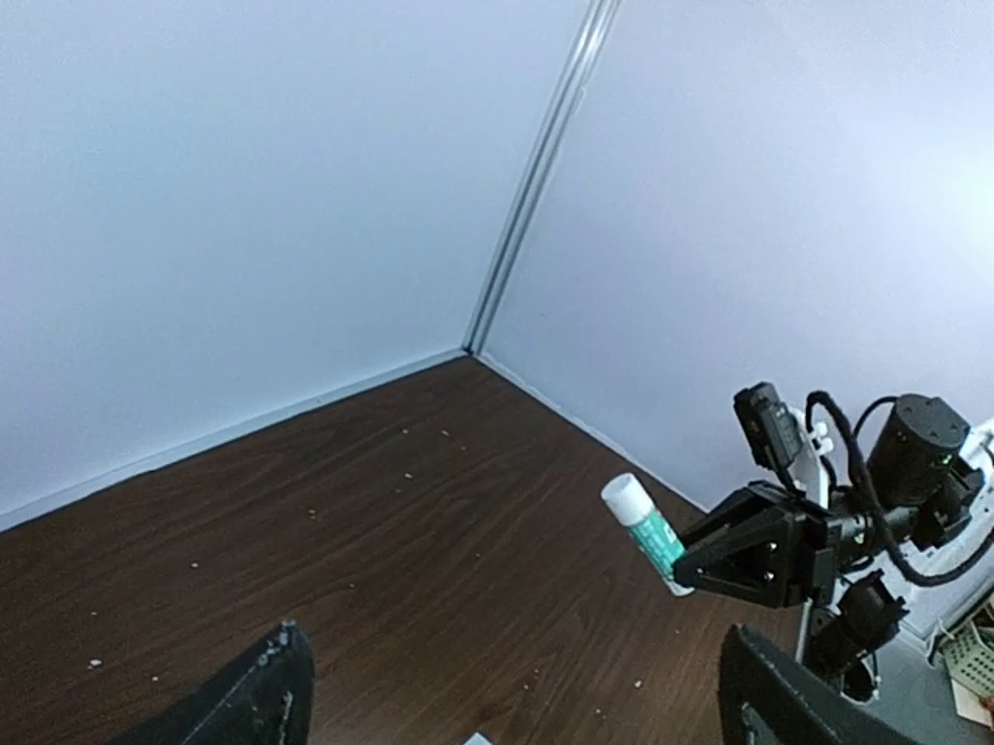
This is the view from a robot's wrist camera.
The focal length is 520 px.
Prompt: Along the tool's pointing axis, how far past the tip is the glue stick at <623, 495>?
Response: Close to 7 in.

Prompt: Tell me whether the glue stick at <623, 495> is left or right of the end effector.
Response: Right, judging by the image.

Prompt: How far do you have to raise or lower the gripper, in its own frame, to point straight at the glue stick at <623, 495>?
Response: It's 4 in down in the gripper's frame.

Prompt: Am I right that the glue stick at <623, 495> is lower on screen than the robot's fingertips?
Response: No.

